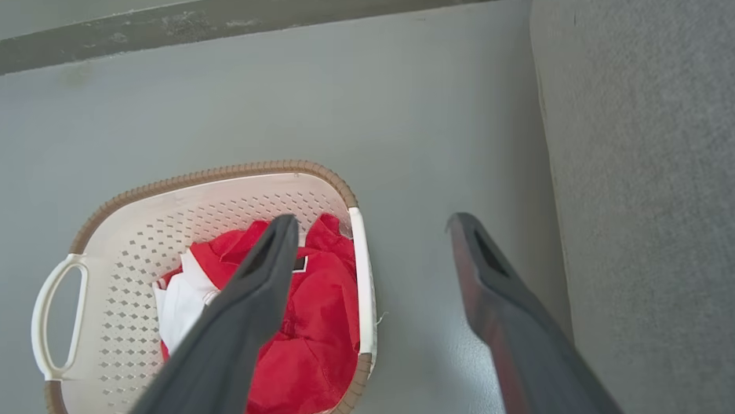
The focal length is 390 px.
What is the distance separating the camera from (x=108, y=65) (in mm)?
657

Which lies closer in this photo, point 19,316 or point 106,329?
point 106,329

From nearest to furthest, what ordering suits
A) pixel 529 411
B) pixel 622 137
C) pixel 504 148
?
pixel 529 411 < pixel 622 137 < pixel 504 148

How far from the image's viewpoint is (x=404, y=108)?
0.51 metres

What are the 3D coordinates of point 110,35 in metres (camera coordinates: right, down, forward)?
(-0.436, -0.290, 0.621)

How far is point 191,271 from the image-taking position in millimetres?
425

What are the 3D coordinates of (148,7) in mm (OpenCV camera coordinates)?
(-343, -313, 575)

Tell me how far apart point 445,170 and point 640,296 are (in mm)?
290

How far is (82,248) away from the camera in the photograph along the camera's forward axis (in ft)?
1.18

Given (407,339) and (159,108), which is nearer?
(407,339)

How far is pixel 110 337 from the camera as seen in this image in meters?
0.37

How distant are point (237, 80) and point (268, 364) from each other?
43.1 centimetres

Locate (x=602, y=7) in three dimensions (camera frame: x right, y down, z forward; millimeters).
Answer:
(140, -119, 223)

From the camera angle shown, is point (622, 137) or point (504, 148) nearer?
point (622, 137)

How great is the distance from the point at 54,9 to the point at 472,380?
0.87m

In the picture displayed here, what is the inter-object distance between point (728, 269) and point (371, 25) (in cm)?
53.8

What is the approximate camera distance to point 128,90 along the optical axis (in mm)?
623

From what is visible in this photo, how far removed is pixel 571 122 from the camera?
0.896ft

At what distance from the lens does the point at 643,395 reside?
0.18 meters

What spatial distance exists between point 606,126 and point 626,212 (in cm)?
5.2

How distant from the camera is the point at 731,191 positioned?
138 millimetres

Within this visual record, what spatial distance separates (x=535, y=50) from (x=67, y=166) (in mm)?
683

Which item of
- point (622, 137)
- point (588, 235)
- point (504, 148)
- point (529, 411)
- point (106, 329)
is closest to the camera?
point (529, 411)
